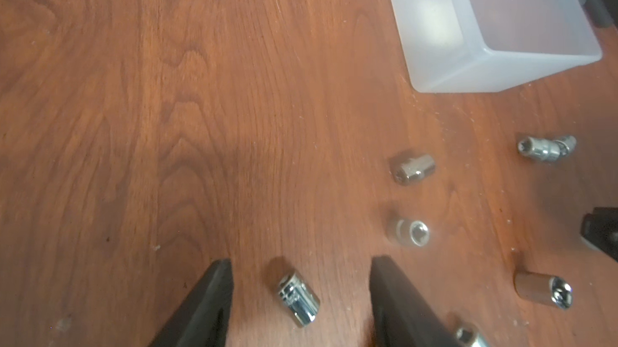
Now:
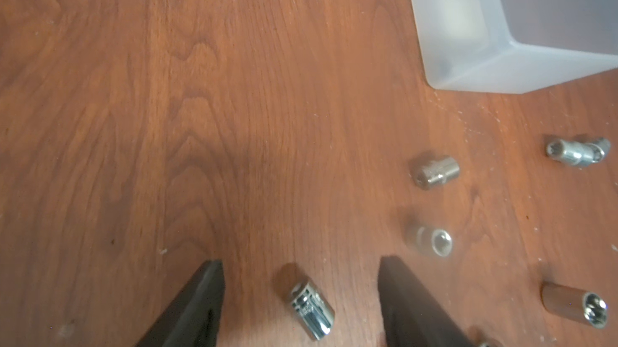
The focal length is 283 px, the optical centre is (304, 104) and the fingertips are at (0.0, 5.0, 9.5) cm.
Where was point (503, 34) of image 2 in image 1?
[478, 42]
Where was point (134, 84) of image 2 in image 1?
[127, 89]
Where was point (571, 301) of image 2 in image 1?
[541, 287]
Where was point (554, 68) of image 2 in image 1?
[523, 70]
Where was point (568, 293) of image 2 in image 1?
[539, 279]
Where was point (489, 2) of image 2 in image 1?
[460, 12]
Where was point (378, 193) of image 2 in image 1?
[361, 190]
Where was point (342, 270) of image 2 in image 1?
[328, 262]
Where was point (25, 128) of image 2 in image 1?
[22, 133]
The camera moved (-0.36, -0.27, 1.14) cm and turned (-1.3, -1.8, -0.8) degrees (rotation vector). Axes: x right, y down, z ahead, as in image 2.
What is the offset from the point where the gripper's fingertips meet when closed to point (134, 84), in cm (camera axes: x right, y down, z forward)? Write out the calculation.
Same point in image 1: (127, 89)
Lens distortion: small
With the camera's turn undone = (127, 89) rotated by (1.3, 1.8, 0.8) degrees = (139, 81)
Parallax in x = 139 - 134 = 5 px, too small to triangulate
Estimated depth: about 15.8 cm
Right of the camera = (x - centre x) * depth / focal length = (134 - 304) * 15.8 / 283 = -9.5 cm
Down from the camera = (y - centre y) * depth / focal length = (84 - 104) * 15.8 / 283 = -1.1 cm
From the fingertips = (right, down, depth) - fingertips = (-9.5, -1.1, 15.8) - (0.0, 5.0, 9.5) = (-9.5, -6.1, 6.3) cm
Between the fingers? no
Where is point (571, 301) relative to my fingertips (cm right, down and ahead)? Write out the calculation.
Same point in image 1: (541, 287)
Lens distortion: small
With the camera's turn undone = (541, 287) rotated by (1.3, 1.8, 0.8) degrees = (550, 286)
Parallax in x = 550 - 571 = -21 px
Pixels from centre = 550 - 304 = 246 px
Depth = (focal length * move right - pixels from centre * move ahead) / parallax = (283 * (-0.36) - 246 * 1.14) / (-21) = (-101.88 - 280.44) / (-21) = -382.32 / (-21) = 18.2 cm
Right of the camera: about 17.3 cm
Down from the camera: about 11.9 cm
From the fingertips = (right, down, depth) - fingertips = (17.3, 11.9, 18.2) - (0.0, 5.0, 9.5) = (17.3, 6.9, 8.7) cm
Between the fingers? no
